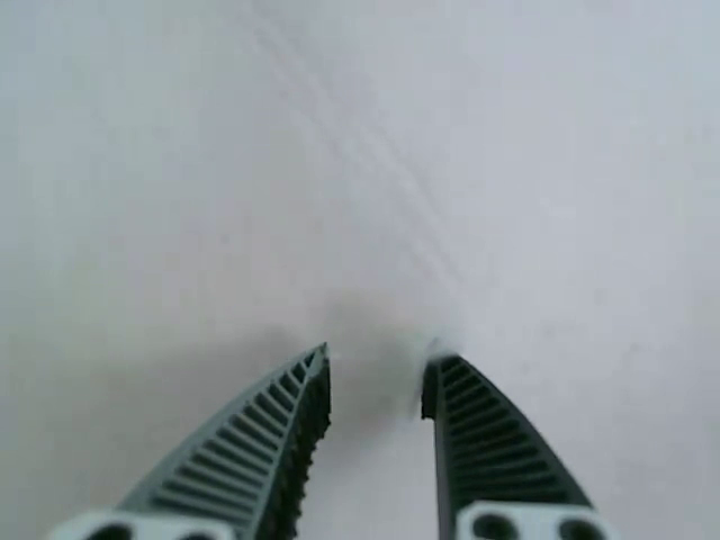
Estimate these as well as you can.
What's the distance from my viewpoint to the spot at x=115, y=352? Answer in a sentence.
That's 15.6 cm.

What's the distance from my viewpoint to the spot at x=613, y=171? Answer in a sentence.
That's 15.5 cm.

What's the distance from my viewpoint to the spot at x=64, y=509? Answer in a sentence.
That's 15.5 cm.

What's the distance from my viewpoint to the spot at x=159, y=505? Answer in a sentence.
That's 8.1 cm.

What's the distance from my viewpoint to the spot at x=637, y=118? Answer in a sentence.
That's 15.6 cm.

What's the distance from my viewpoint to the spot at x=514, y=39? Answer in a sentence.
That's 15.5 cm.

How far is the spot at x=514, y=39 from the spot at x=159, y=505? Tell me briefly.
Around 15.2 cm, point to point.

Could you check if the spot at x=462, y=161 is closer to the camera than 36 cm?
Yes.

